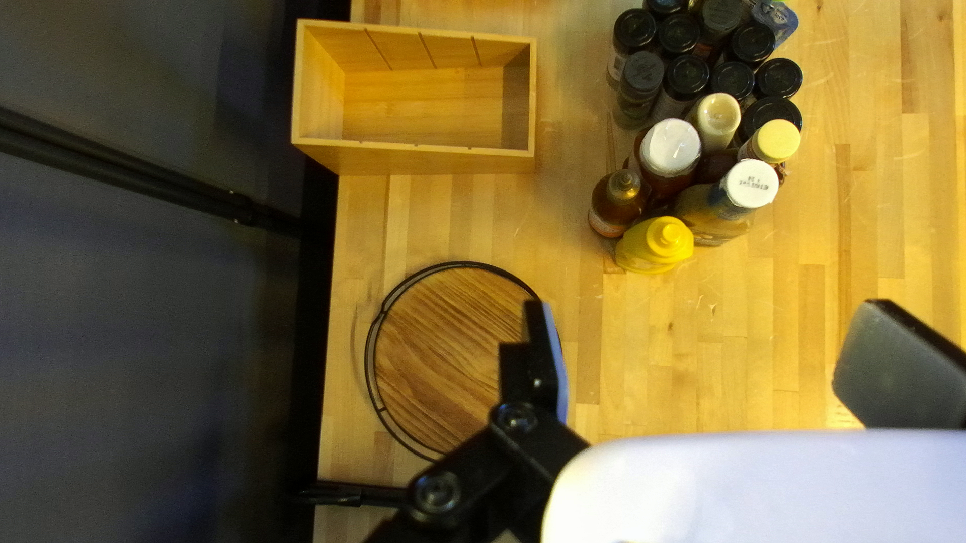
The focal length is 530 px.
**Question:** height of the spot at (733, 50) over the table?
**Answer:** 109 mm

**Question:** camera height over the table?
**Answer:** 668 mm

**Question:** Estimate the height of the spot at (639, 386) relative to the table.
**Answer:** 0 mm

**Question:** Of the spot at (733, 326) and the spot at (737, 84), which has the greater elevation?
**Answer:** the spot at (737, 84)

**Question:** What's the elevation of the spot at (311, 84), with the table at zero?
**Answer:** 100 mm

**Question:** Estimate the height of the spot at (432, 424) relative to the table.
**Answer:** 25 mm

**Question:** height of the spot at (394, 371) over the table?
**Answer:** 25 mm

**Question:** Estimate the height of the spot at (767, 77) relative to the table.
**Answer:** 107 mm

